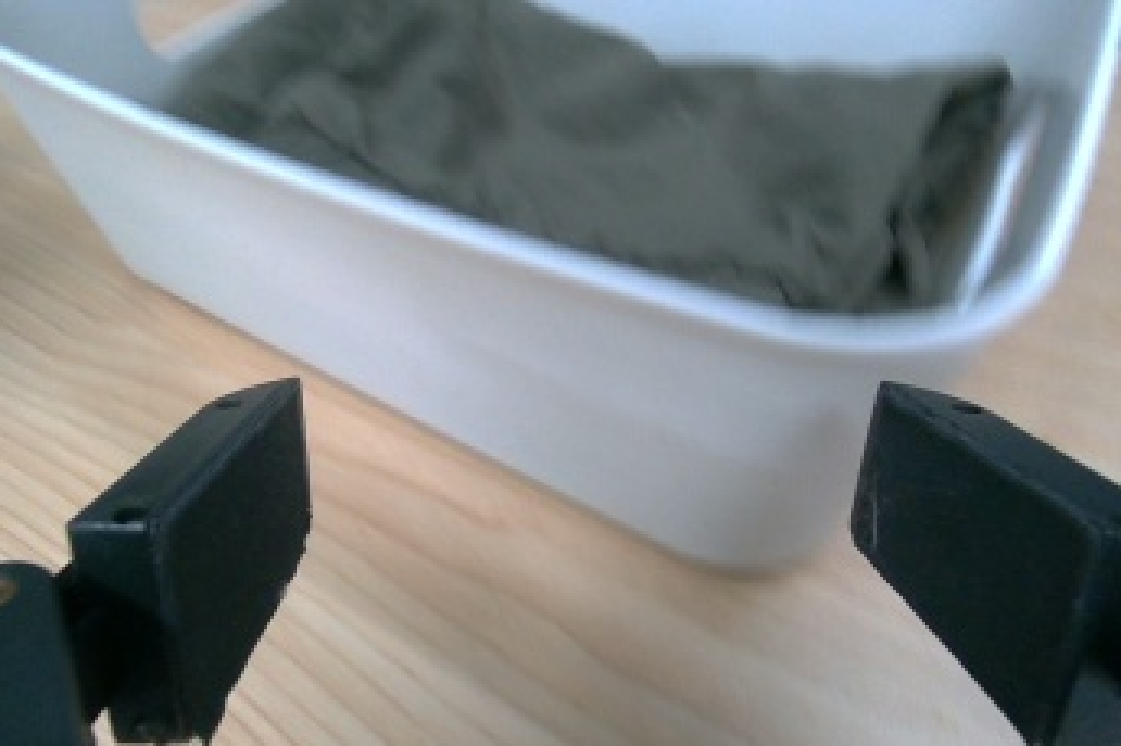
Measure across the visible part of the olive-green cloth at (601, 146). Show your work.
Real span ≈ 25.1 cm
Opposite edges: (179, 91), (961, 193)
Apparent span = sqrt((961 - 179)^2 + (193 - 91)^2) = 789 px
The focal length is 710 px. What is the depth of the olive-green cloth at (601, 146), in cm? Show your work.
Distance from the camera = focal length * real span / apparent span = 710 * 25.1 / 789 = 22.6 cm
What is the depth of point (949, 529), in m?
0.078
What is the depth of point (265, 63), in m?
0.254
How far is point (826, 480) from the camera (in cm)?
13.5
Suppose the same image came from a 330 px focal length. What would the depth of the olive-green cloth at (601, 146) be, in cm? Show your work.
Distance from the camera = focal length * real span / apparent span = 330 * 25.1 / 789 = 10.5 cm
